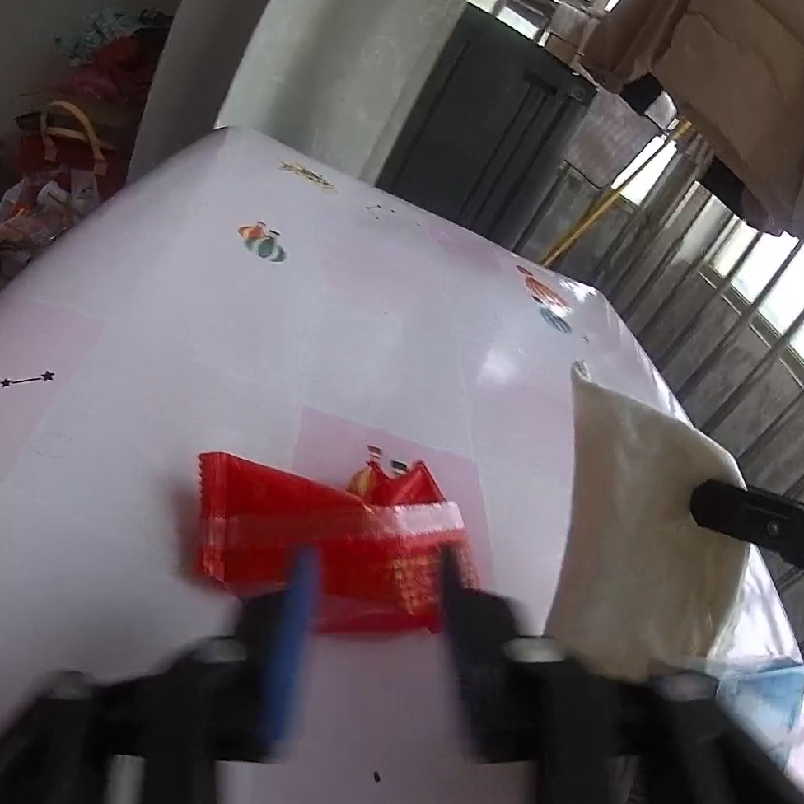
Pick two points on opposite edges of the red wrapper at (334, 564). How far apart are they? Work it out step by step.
Actual size ≈ 5.0 cm
Endpoints: (331, 632), (338, 489)
Apparent size = √((338 − 331)² + (632 − 489)²) = 143 px
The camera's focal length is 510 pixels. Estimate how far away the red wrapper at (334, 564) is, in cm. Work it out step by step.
Depth = focal length × actual size ÷ apparent size = 510 × 5.0 ÷ 143 = 17.8 cm
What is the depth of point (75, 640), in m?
0.124
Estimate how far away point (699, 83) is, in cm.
54.9
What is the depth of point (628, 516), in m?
0.173
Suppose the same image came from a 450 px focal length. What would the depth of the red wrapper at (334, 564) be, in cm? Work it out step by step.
Depth = focal length × actual size ÷ apparent size = 450 × 5.0 ÷ 143 = 15.7 cm
